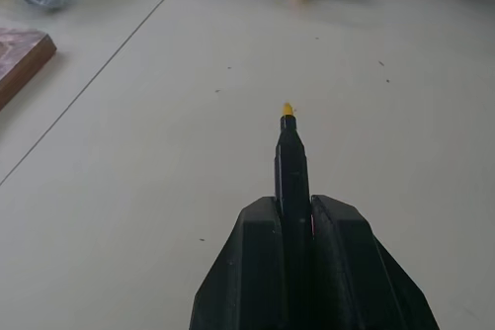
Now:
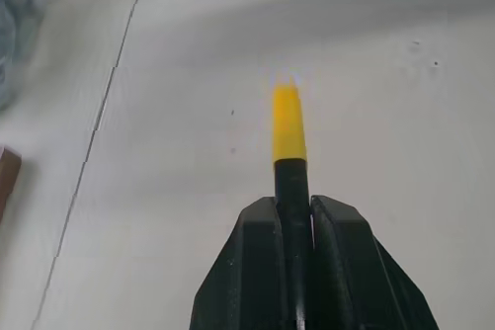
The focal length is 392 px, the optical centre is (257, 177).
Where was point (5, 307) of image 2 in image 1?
[4, 143]
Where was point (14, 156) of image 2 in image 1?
[52, 44]
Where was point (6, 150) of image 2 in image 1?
[47, 36]
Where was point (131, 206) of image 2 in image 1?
[127, 103]
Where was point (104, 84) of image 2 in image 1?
[141, 17]
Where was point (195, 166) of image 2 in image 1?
[185, 90]
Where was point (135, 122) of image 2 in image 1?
[154, 49]
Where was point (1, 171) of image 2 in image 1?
[38, 49]
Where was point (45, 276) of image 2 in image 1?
[43, 131]
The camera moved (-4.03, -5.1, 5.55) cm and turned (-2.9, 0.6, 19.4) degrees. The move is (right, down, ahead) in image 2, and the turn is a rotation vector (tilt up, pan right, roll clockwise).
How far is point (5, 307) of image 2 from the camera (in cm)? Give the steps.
Same point in image 1: (4, 143)
Lens distortion: small
Corrected for the turn = (4, 143) rotated by (2.9, -0.6, -19.4) degrees = (-2, 211)
Disparity in y = 211 - 307 = -96 px
Pixels from centre = 211 - 177 = 34 px
Depth = (focal length × move down - pixels from centre × move ahead) / disparity = (392 × (-5.1) - 34 × 5.55) / (-96) = (-1999.2 - 188.7) / (-96) = -2187.9 / (-96) = 22.8 cm
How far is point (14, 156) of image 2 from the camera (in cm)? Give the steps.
Same point in image 1: (52, 44)
Lens distortion: small
Corrected for the turn = (52, 44) rotated by (2.9, -0.6, -19.4) degrees = (7, 100)
Disparity in y = 100 - 156 = -56 px
Pixels from centre = 100 - 177 = -77 px
Depth = (focal length × move down - pixels from centre × move ahead) / disparity = (392 × (-5.1) - (-77) × 5.55) / (-56) = (-1999.2 - (-427.35)) / (-56) = -1571.85 / (-56) = 28.1 cm
